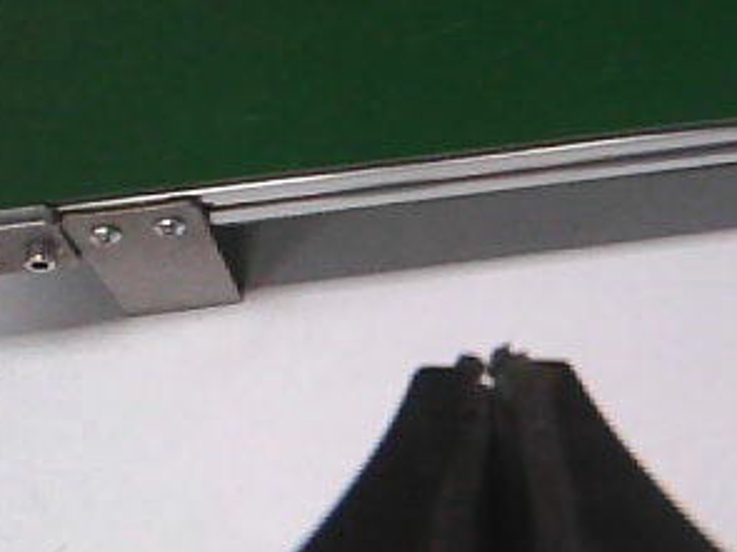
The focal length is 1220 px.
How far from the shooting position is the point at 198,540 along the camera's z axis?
344 millimetres

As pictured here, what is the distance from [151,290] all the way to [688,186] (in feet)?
0.54

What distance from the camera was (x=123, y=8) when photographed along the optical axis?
1.073 feet

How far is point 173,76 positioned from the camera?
318 millimetres

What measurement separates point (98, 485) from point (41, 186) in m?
0.09

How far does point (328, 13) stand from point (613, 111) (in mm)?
80

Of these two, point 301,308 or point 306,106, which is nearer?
point 306,106

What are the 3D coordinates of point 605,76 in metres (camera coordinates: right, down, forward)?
(0.061, -0.051, 0.308)

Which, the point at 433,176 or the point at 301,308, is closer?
the point at 433,176

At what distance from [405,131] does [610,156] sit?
5.2cm

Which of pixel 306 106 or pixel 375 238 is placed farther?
pixel 375 238

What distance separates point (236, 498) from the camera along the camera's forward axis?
13.69 inches

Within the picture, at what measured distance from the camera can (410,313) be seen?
36.4 centimetres

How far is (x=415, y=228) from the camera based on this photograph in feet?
1.23

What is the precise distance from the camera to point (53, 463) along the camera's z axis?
1.166ft

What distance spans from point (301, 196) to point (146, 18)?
0.06 m

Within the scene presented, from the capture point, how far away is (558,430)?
0.10 meters

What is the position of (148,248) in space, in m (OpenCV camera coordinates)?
(-0.057, -0.007, 0.326)

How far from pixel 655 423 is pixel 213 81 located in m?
0.15

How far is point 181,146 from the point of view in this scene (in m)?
0.31

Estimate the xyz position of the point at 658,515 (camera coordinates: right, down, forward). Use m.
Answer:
(0.021, 0.017, 0.088)
